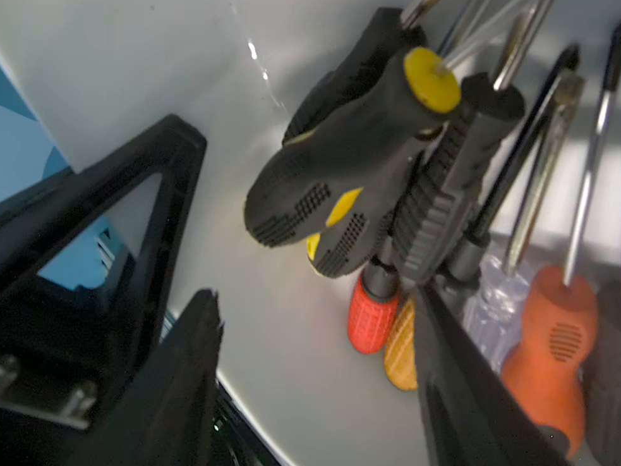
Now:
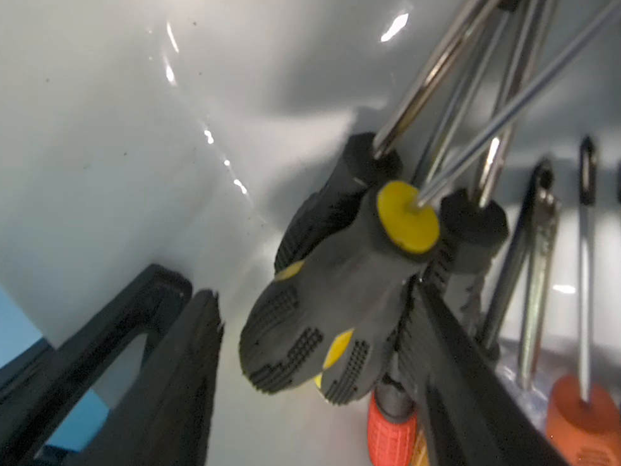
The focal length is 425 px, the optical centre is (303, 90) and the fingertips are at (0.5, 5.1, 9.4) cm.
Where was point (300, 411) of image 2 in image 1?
[295, 276]
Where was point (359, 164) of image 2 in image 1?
[385, 34]
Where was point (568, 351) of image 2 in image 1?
[556, 246]
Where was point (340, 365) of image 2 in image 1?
[338, 231]
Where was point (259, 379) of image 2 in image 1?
[263, 231]
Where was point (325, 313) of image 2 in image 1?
[336, 169]
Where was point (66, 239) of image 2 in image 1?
[99, 74]
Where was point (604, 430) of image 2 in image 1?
[580, 309]
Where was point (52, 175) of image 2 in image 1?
[92, 9]
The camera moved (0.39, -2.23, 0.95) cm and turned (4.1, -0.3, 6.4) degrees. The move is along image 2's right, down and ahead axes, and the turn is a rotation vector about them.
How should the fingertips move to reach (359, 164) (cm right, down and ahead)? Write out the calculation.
Match in image 1: (385, 34)
Lens distortion: small, but non-square pixels can throw off triangulation
Depth ≈ 10.6 cm
Right of the camera = (x - centre x) × depth / focal length = (359 - 303) × 10.6 / 425 = 1.4 cm
Down from the camera = (y - centre y) × depth / focal length = (164 - 90) × 10.6 / 425 = 1.8 cm
Offset = (right, down, depth) - fingertips = (1.4, 1.8, 10.6) - (0.5, 5.1, 9.4) = (0.9, -3.3, 1.2) cm
Would closing now pinch that exact spot? no
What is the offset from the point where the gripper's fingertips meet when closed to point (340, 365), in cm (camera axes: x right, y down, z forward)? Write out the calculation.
Match in image 1: (338, 231)
Lens distortion: small
With the camera's turn undone = (338, 231) rotated by (-4.1, 0.3, -6.4) degrees = (359, 261)
Parallax in y = 261 - 365 = -104 px
Pixels from centre = 261 - 90 = 171 px
Depth = (focal length × move down - pixels from centre × move ahead) / parallax = (425 × (-2.23) - 171 × 0.95) / (-104) = (-947.75 - 162.45) / (-104) = -1110.2 / (-104) = 10.7 cm
Right of the camera ≈ 0.9 cm
Down from the camera ≈ 6.5 cm
Offset = (right, down, depth) - fingertips = (0.9, 6.5, 10.7) - (0.5, 5.1, 9.4) = (0.4, 1.4, 1.3) cm
Would closing now pinch that exact spot? maybe
